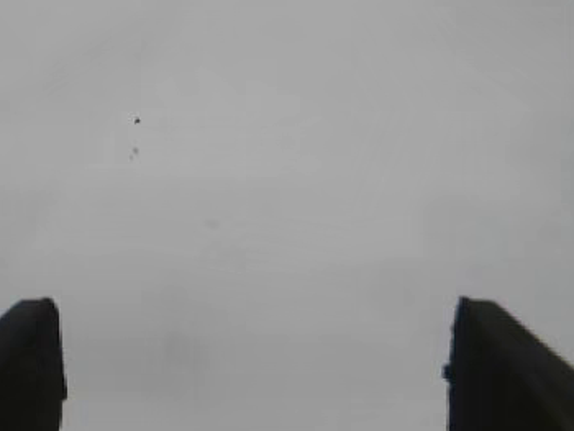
When the point at (x=509, y=58) and the point at (x=273, y=382) are compared by camera distance, the farther is the point at (x=509, y=58).
The estimated depth of the point at (x=492, y=281) from the camera is 36.9 cm.
Measured point to point, the point at (x=410, y=322) and the point at (x=161, y=59) are 18.8 cm apart.
Depth-wise, of the point at (x=410, y=322) and the point at (x=161, y=59), the nearer is the point at (x=410, y=322).
In camera coordinates, the point at (x=266, y=25) has a depth of 44.8 cm.
Looking through the camera, the point at (x=63, y=4) is about 45.6 cm away.
